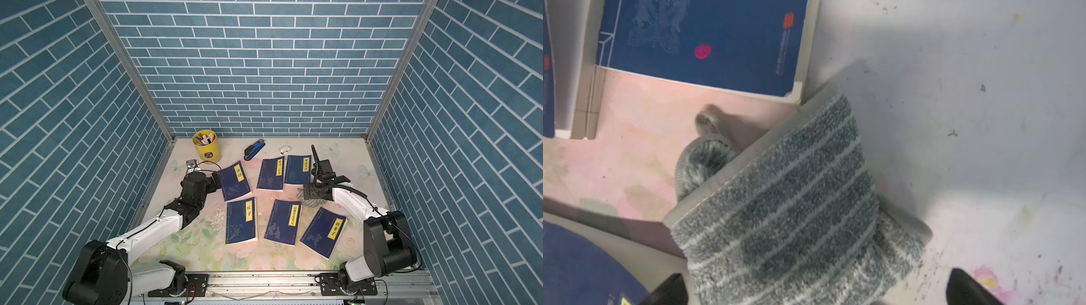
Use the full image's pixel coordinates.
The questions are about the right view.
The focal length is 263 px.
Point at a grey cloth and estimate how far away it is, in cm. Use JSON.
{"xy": [780, 214], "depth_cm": 12.0}
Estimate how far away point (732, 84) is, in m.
0.149
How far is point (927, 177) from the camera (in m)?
0.162
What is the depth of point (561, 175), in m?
0.174
